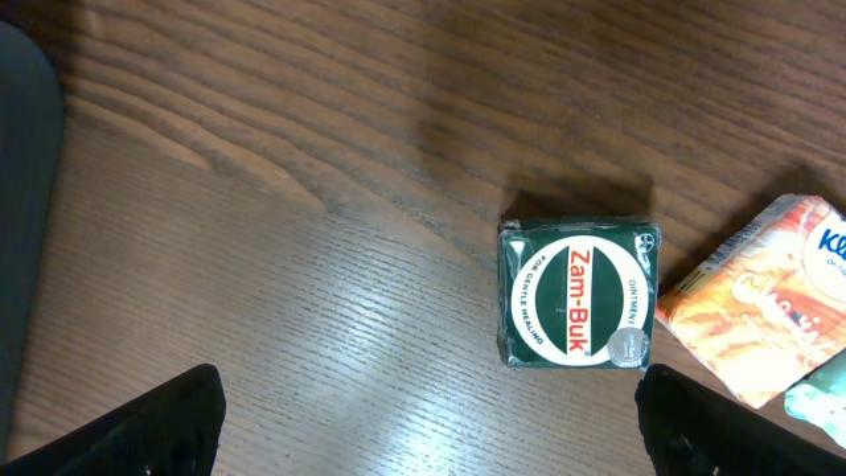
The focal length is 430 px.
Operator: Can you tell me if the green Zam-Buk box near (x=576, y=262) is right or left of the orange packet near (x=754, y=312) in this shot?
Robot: left
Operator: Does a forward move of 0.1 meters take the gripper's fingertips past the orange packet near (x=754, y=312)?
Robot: Yes.
